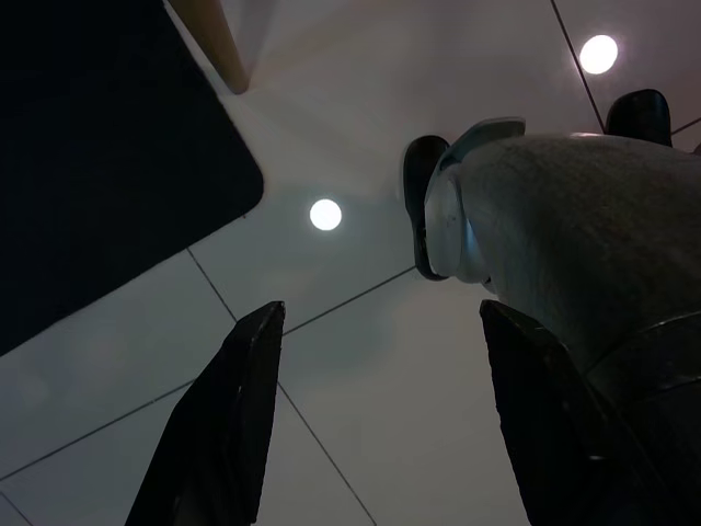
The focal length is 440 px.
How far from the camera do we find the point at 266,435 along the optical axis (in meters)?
0.10

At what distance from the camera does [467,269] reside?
0.27 metres

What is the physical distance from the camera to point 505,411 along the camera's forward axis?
97mm

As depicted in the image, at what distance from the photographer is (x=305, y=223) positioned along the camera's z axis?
614mm

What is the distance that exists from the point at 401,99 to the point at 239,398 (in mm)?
554

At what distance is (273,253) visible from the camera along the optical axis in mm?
626

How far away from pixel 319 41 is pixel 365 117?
4.31 inches

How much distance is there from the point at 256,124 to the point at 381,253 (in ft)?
0.80

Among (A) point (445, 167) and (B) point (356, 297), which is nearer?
(A) point (445, 167)

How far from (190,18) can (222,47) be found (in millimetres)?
85

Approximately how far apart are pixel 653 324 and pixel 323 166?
0.53 metres

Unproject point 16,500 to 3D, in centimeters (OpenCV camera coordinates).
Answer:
(-58.3, 41.3, 75.9)

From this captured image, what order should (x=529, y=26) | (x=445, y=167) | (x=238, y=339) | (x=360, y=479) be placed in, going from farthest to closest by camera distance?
(x=360, y=479) > (x=529, y=26) > (x=445, y=167) > (x=238, y=339)

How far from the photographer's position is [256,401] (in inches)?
3.37

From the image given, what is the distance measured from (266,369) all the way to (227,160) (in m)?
0.54

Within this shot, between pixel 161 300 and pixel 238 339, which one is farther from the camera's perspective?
pixel 161 300

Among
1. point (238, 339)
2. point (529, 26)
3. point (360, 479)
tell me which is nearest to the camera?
point (238, 339)

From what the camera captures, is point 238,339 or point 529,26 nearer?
point 238,339

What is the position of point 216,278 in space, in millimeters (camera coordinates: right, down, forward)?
(-195, 21, 636)

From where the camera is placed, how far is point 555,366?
0.251 ft

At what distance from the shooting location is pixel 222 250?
62.5 centimetres

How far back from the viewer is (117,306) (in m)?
0.65

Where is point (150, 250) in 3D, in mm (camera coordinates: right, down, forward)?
(-286, -20, 625)
